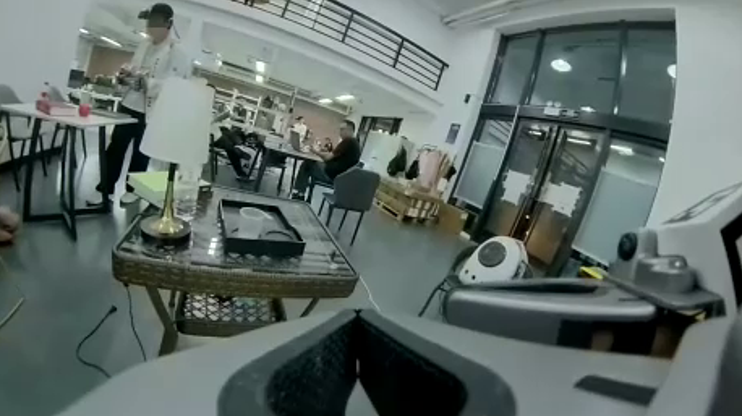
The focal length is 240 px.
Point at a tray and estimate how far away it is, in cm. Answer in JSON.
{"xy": [282, 241], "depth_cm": 64.6}
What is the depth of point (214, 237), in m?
0.62
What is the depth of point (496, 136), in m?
4.28
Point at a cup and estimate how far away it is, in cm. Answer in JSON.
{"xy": [253, 219], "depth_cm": 59.6}
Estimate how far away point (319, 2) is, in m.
3.93
